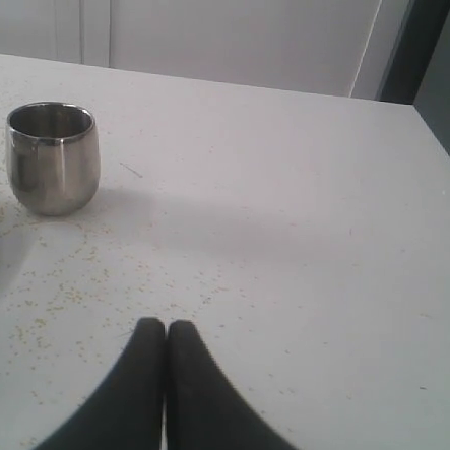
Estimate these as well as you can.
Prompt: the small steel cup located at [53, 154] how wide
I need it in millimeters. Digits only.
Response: 69

